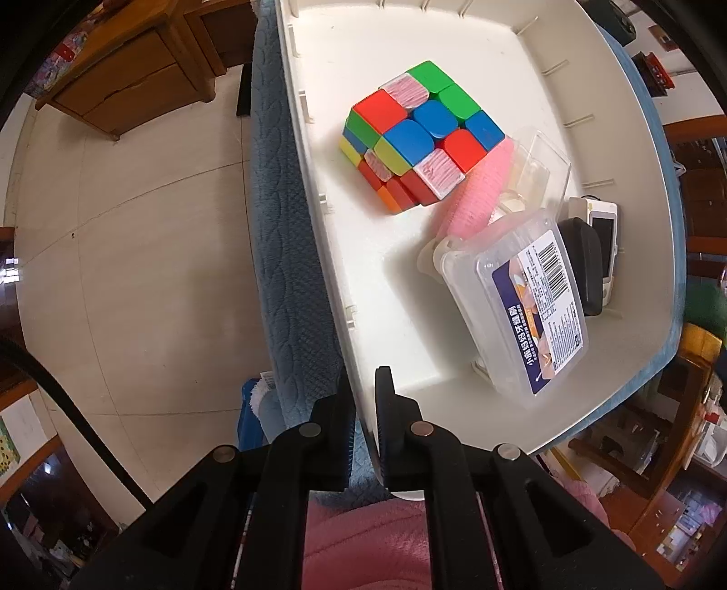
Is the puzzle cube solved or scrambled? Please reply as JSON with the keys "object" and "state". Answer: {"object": "puzzle cube", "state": "scrambled"}
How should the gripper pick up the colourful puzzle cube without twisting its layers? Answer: Grip it gently across two opposite faces, keep the pressure even, and lift it straight up.
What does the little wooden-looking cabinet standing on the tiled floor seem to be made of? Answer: Brown wood
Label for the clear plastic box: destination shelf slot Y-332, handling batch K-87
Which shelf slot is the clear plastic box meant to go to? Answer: Slot Y-332
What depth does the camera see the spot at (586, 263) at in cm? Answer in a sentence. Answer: From the lens, the spot at (586, 263) is about 14.6cm away.
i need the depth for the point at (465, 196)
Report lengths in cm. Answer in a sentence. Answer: The estimated depth of the point at (465, 196) from the camera is 16.4cm.
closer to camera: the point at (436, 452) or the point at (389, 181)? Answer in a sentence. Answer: Of the point at (436, 452) and the point at (389, 181), the one in front from the camera's view is the point at (436, 452).
